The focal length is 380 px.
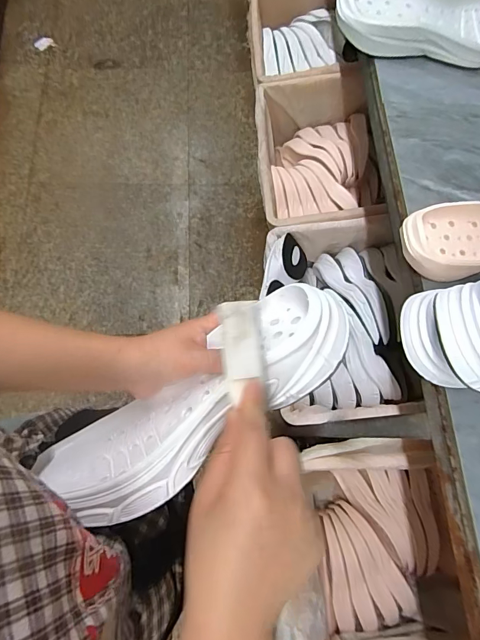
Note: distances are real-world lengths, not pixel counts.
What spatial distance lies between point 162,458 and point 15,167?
162.4 centimetres

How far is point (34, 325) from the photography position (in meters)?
0.340

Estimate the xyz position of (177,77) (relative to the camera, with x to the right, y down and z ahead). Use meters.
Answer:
(-0.275, -1.071, 1.647)

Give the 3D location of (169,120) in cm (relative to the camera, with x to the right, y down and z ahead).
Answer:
(-29.9, -84.8, 159.4)

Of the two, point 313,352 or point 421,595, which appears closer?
point 313,352

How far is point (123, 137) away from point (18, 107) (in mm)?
443

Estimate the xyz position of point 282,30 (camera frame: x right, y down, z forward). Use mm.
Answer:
(139, -937, 1192)

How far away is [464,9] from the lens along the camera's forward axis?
0.523 meters

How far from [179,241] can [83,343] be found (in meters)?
1.214

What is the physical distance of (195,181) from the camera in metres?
1.534

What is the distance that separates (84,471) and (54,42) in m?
2.075

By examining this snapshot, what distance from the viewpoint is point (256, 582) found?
8.38 inches

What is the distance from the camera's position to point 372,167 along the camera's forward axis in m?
1.102

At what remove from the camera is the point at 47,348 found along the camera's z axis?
33.3 centimetres

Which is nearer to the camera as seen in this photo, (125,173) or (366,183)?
(366,183)

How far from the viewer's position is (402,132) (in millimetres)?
486

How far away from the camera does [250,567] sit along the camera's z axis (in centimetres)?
21.1

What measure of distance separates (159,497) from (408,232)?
1.145 ft

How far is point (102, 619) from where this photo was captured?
0.760 feet

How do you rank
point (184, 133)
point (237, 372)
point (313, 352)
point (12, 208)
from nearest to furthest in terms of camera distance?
point (237, 372) < point (313, 352) < point (12, 208) < point (184, 133)

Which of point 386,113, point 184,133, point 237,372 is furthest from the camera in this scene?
point 184,133

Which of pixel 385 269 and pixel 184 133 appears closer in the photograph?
pixel 385 269

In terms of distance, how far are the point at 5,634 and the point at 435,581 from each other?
120.1 centimetres
